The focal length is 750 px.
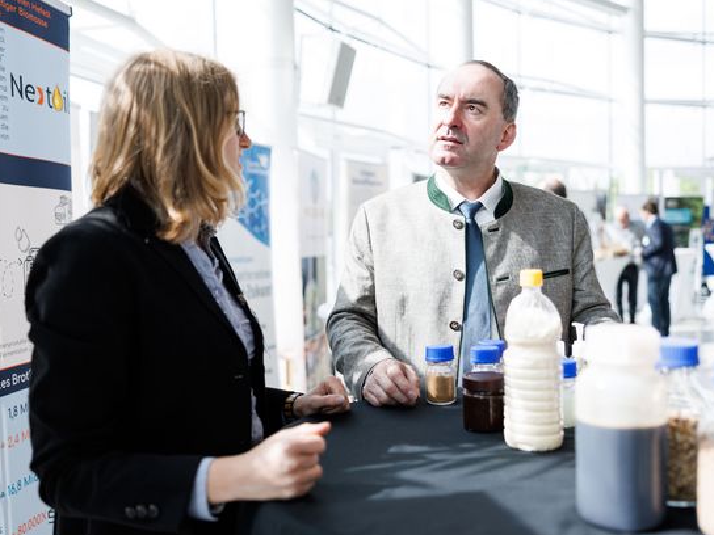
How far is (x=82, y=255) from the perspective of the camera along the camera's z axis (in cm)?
111

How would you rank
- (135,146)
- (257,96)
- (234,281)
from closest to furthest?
(135,146) → (234,281) → (257,96)

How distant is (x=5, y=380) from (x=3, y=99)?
2.61ft

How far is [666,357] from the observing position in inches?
36.4

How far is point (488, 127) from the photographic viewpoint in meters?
2.09

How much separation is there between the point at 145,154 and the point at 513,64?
38.4 ft

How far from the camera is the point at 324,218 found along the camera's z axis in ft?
17.7

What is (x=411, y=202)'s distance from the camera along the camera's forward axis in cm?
216

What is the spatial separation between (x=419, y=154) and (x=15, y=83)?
8299 millimetres

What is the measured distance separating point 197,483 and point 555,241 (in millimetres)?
1343

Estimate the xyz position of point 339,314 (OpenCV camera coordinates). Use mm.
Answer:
(-48, 128, 2073)

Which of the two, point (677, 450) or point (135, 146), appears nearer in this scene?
point (677, 450)

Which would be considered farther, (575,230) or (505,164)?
(505,164)

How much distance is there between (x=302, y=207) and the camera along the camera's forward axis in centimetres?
504

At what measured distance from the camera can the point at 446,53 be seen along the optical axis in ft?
30.7

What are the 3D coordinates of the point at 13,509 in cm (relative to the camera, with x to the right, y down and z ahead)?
(-95, 67, 211)

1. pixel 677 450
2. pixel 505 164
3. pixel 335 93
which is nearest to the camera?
pixel 677 450

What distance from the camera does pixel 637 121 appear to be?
1310 cm

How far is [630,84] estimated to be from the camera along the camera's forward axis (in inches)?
517

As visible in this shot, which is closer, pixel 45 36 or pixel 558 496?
pixel 558 496

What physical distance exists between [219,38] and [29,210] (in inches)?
149

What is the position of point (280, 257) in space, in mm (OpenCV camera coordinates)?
(-532, -68, 5246)

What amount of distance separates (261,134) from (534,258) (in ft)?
10.7
